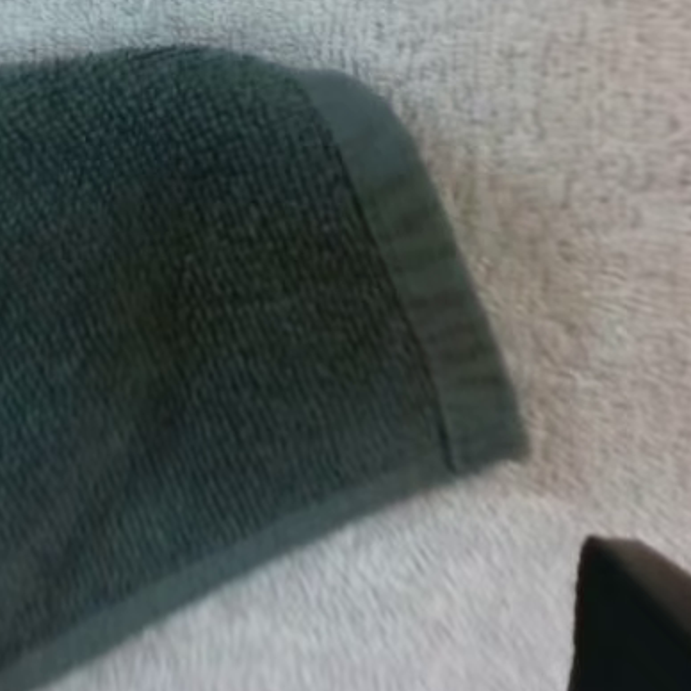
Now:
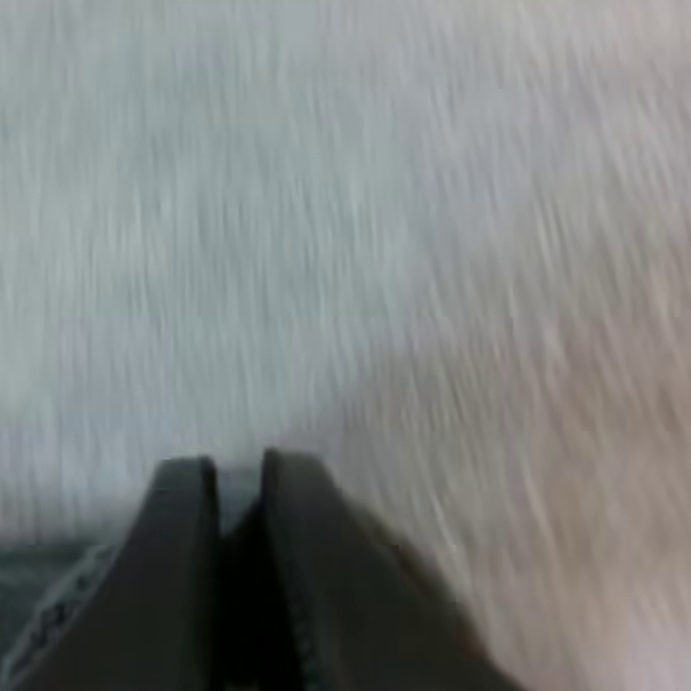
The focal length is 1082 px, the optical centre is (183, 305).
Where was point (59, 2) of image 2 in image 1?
out of view
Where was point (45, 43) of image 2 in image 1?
out of view
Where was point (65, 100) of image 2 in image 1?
out of view
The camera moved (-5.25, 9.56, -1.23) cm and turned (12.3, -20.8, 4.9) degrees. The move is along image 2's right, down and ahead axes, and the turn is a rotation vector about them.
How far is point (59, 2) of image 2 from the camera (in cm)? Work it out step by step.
Match in image 1: out of view, so can't triangulate
Depth by eye ~ 29.2 cm
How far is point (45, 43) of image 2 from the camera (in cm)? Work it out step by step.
Match in image 1: out of view, so can't triangulate
Depth by eye ~ 29.2 cm
